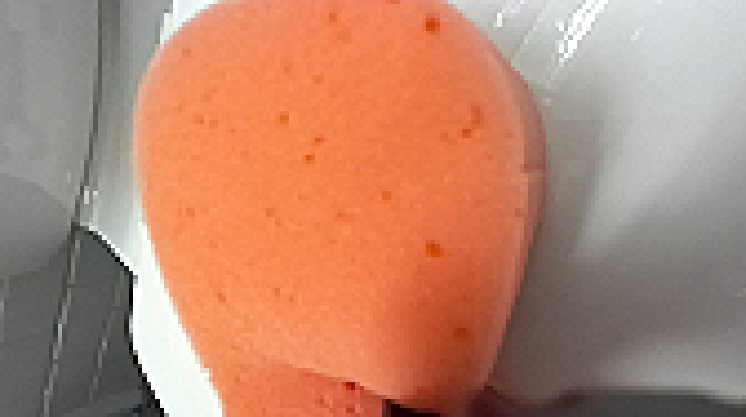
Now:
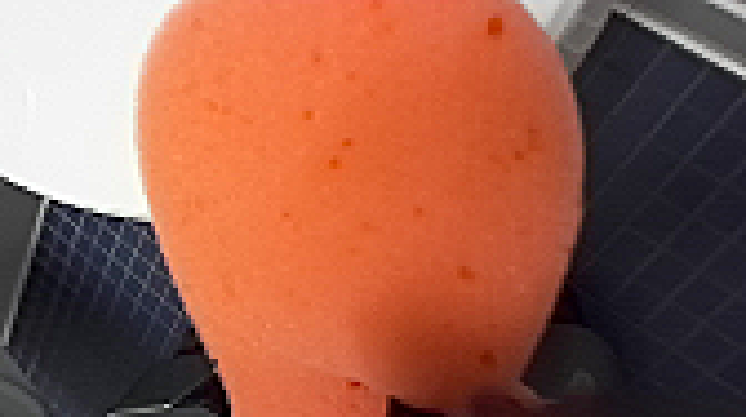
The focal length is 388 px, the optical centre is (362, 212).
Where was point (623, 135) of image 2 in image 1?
out of view
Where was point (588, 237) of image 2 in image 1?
out of view
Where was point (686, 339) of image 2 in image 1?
out of view
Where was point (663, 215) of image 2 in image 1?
out of view
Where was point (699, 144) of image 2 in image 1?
out of view
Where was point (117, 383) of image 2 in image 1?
out of view
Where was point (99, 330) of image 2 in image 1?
out of view
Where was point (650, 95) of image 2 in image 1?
out of view
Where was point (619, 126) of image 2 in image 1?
out of view
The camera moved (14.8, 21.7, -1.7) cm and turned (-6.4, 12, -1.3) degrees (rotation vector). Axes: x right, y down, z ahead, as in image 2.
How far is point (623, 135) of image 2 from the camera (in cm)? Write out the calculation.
Same point in image 1: out of view, so can't triangulate
Depth by eye ≈ 51.6 cm
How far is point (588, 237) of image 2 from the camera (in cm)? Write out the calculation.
Same point in image 1: out of view, so can't triangulate
Depth by eye ≈ 55.5 cm
